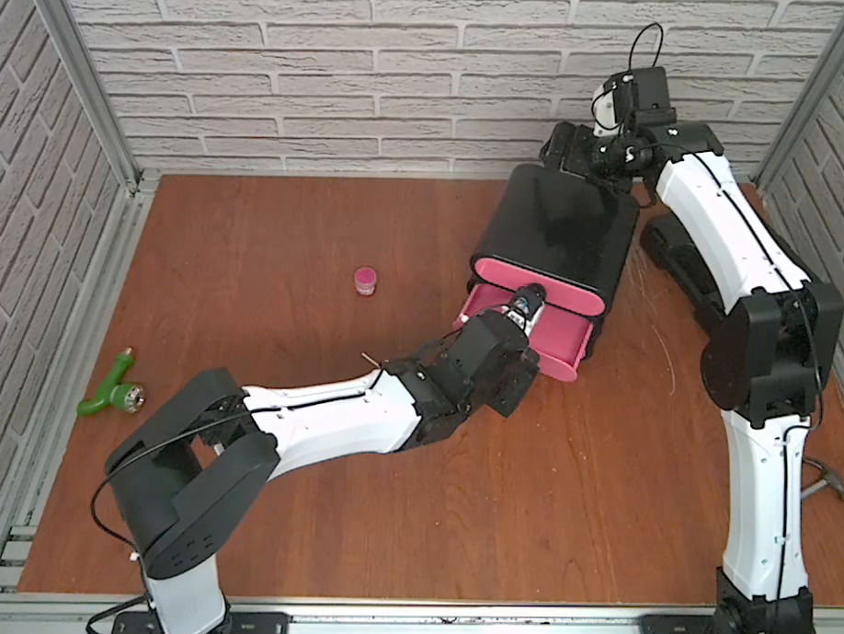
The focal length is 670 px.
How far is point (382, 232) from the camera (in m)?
1.14
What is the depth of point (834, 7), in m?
1.00
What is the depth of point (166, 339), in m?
1.02
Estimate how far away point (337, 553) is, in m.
0.82
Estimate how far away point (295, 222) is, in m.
1.17
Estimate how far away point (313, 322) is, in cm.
103.1
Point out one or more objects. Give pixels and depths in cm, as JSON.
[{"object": "green flashlight", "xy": [113, 388], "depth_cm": 93.0}]
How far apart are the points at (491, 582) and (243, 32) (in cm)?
85.6
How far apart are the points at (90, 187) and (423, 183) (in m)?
0.58
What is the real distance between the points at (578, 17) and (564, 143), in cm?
25.5
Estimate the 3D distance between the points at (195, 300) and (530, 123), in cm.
64.7
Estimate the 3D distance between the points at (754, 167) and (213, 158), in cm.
101.5
